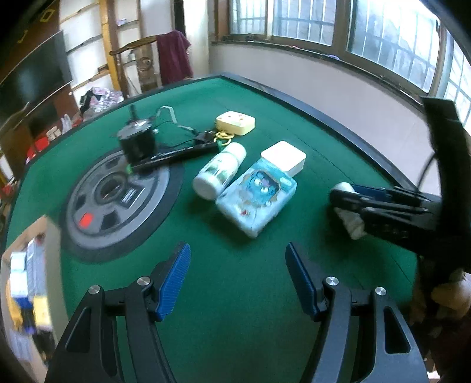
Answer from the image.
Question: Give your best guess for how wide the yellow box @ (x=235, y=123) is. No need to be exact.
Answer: roughly 7 centimetres

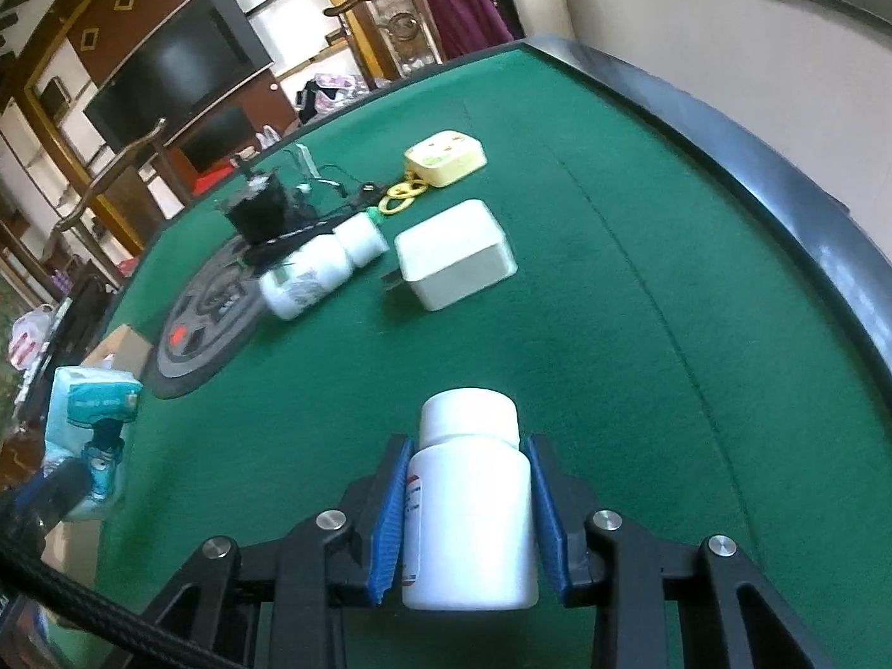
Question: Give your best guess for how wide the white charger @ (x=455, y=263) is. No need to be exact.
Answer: roughly 5 centimetres

